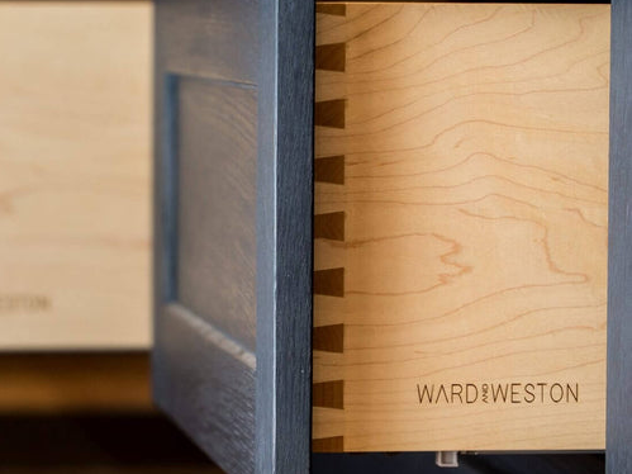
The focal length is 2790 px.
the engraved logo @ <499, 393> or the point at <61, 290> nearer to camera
the engraved logo @ <499, 393>
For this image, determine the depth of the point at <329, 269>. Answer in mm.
about 1257mm
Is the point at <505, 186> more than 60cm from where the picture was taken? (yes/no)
yes
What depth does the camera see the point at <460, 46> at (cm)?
about 126.4cm
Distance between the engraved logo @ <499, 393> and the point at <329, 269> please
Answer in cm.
about 9.7cm
